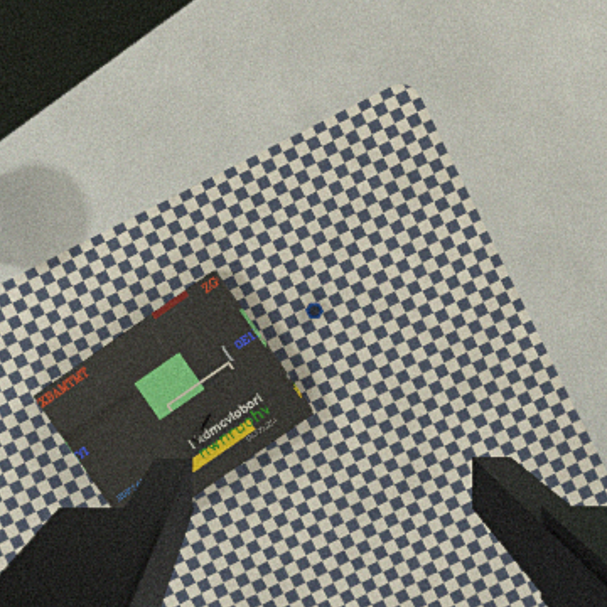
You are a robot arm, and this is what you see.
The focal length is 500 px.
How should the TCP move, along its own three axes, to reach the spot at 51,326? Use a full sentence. The displacement from the fingertips to the spot at 51,326 in the end-effector frame is 19.7 centimeters left, 0.5 centimeters up and 27.9 centimeters forward.
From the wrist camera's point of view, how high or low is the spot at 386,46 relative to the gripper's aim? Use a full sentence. In the tool frame, the up-or-down offset from the tool line to the spot at 386,46 is 23.2 centimeters up.
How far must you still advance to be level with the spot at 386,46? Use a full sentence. The gripper's remaining advance to be level with the spot at 386,46 is 28.5 centimeters.
